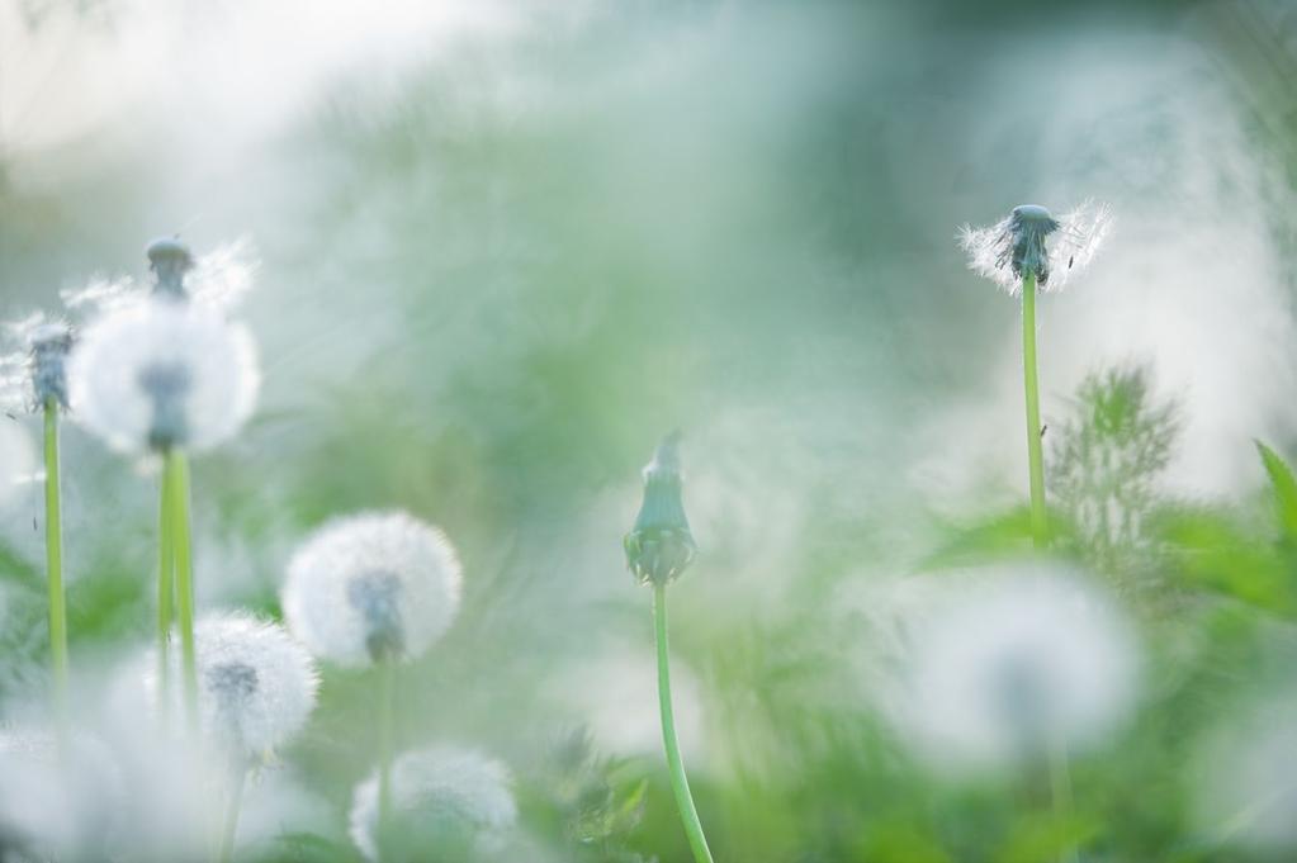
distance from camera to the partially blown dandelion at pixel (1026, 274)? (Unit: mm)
about 429mm
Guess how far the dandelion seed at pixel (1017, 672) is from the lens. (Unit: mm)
about 461mm
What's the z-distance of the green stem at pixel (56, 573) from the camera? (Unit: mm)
about 420mm
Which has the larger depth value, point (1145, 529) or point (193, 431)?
point (1145, 529)
